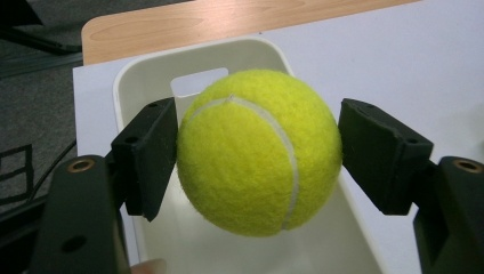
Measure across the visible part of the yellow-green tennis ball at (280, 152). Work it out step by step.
Actual size ≈ 6.5 cm
Edge pixels: (177, 152), (340, 152)
Size in the image = 340 - 177 = 163 px
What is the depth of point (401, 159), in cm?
7.4
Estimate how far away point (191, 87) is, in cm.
24.6
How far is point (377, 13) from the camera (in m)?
0.310
